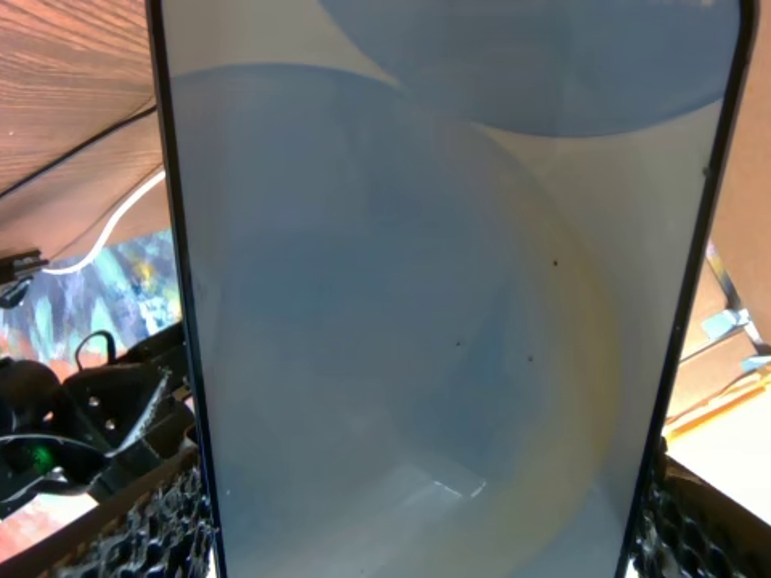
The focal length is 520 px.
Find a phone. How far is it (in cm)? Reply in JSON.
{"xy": [444, 158], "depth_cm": 7.3}
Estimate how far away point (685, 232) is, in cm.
7.8
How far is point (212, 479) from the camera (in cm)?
9.0
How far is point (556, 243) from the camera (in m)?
0.08
